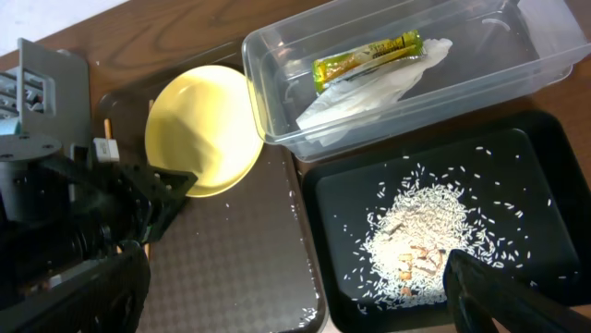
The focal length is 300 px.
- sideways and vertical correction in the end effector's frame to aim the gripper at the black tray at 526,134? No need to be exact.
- Right by 26 centimeters / down by 4 centimeters
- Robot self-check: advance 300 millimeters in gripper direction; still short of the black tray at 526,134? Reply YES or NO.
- NO
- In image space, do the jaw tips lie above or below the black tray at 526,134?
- Below
